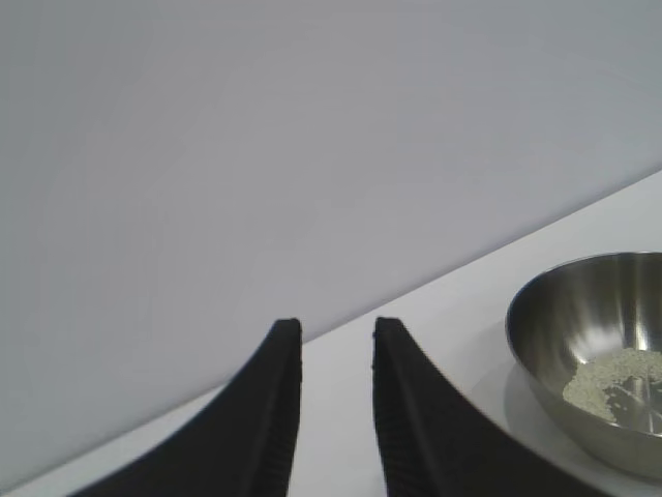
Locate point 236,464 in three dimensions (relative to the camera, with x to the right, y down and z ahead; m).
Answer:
(-0.013, 0.029, 0.068)

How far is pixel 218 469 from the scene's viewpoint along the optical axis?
0.066m

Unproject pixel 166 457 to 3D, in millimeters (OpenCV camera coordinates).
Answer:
(-22, 29, 69)

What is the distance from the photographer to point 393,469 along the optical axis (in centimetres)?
10.4

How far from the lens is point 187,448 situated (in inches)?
2.82

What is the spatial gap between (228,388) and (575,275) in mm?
417

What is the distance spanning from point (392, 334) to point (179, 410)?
19.44 inches

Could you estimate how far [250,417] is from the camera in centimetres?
8.0

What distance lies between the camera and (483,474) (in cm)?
6.5

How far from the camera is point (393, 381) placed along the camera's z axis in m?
0.103

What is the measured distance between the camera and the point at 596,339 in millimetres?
450

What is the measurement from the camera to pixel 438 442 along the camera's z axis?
0.075 meters

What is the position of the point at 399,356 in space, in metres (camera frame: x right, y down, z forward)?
(0.012, 0.023, 0.101)

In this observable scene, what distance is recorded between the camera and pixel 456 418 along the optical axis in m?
0.081
